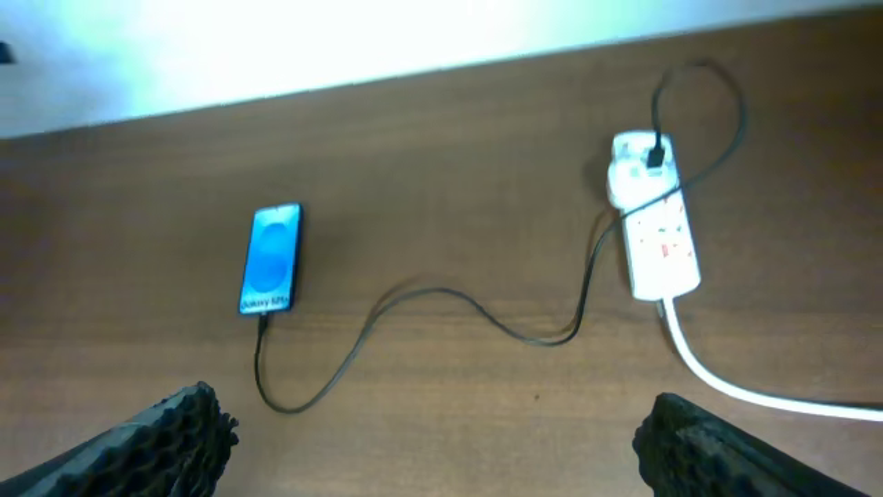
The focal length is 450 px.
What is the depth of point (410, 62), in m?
0.703
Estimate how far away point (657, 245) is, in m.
0.483
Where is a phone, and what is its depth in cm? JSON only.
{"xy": [273, 246], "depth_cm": 61.1}
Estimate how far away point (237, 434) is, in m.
0.512
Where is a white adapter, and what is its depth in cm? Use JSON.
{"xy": [660, 250], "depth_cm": 47.9}
